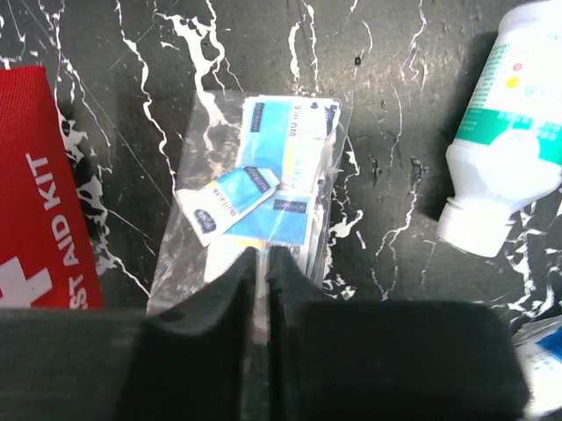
Euclidean the surface at 354,100–the surface at 489,226 ... 89 mm
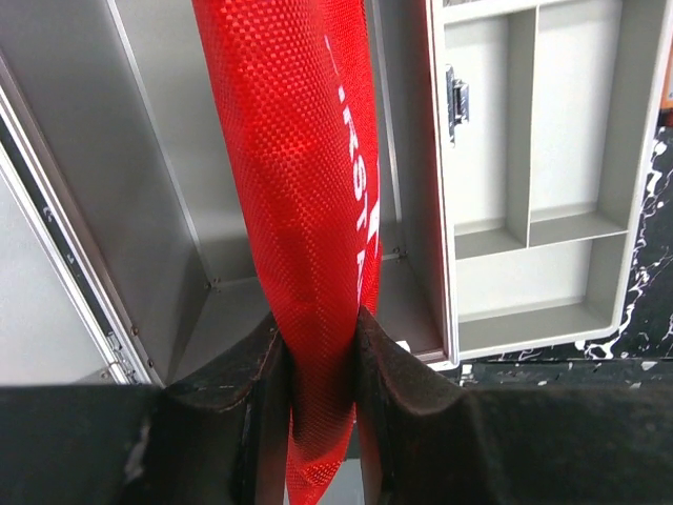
Euclidean the surface at 585,320–the surface at 545,104 ... 167 mm
